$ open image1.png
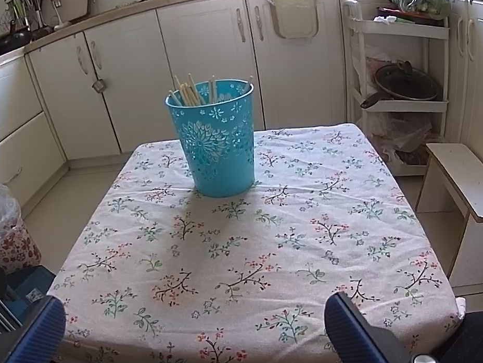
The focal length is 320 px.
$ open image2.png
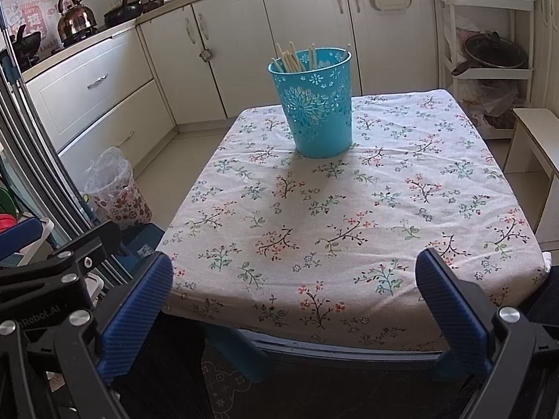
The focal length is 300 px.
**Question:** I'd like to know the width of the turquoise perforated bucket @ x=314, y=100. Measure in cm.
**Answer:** Best guess: 11 centimeters.

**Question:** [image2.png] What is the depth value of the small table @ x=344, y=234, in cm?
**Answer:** It's 36 centimeters away.

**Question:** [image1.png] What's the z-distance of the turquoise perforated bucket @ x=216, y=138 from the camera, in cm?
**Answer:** I'd say 44 centimeters.

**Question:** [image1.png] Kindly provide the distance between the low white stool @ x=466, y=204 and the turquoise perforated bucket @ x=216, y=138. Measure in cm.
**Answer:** Looks like 67 centimeters.

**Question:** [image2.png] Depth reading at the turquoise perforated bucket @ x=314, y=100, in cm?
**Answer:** Roughly 44 centimeters.

